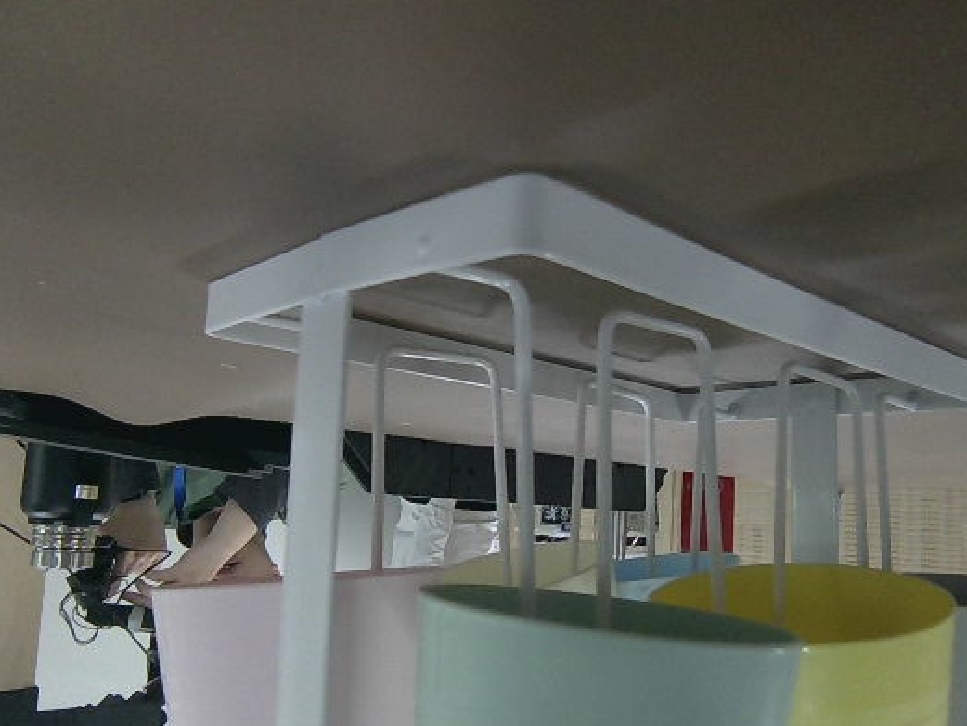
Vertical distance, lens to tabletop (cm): 6.2
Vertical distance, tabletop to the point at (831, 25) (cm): 0.0
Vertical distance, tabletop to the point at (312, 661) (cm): 9.2
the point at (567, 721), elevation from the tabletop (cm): 9.2
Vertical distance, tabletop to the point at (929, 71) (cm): 0.0
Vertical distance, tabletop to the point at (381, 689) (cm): 10.3
